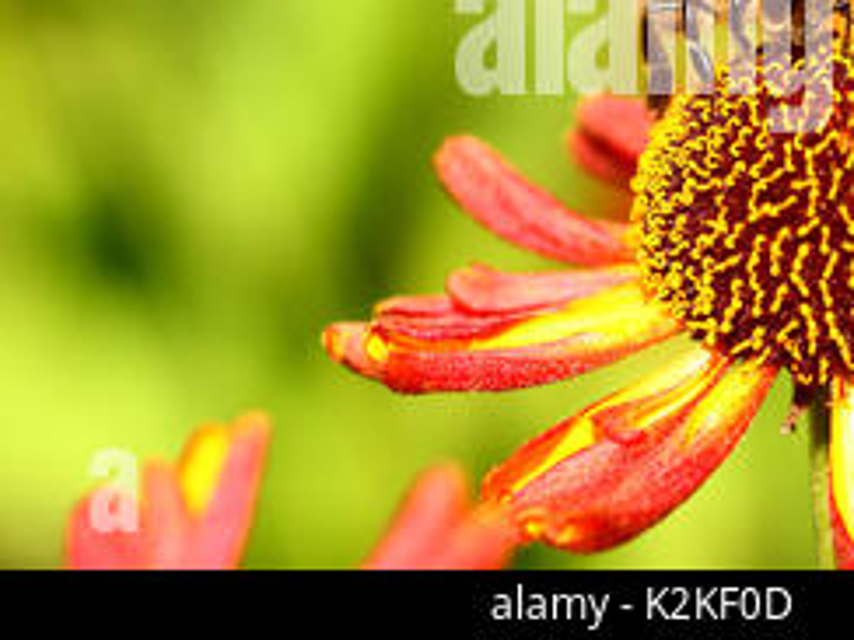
The distance from the yellow and red petal seen at (502, 330) to the pollen-covered disc florets seen at (831, 215) is 15 millimetres.
The yellow and red petal seen at (502, 330) is at a depth of 116 millimetres.
